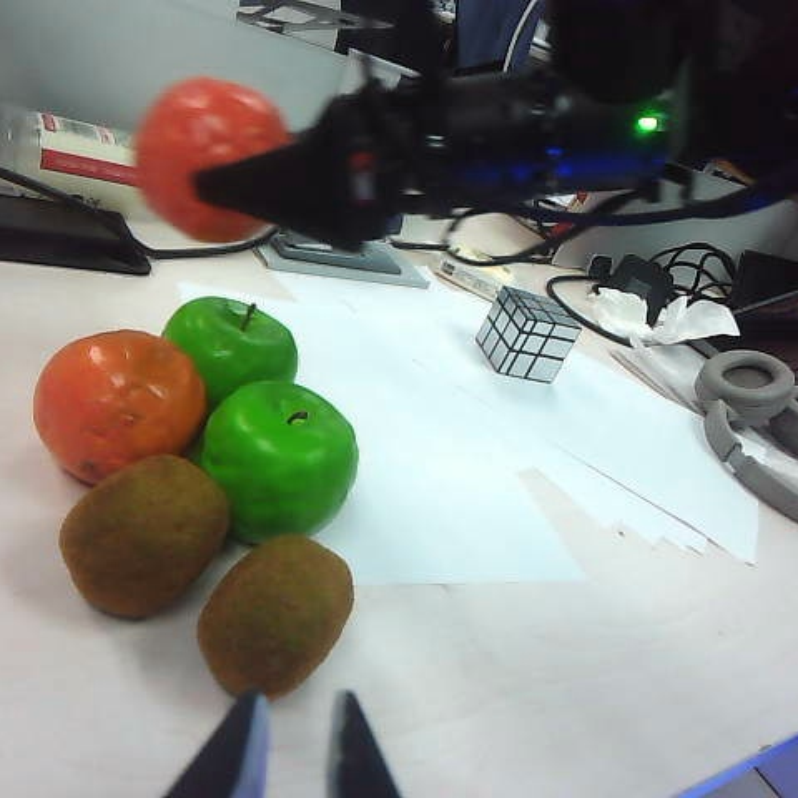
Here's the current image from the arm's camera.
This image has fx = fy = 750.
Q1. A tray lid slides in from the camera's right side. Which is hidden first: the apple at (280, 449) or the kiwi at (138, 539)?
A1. the apple

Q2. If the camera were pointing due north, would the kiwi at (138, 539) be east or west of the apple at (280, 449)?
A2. west

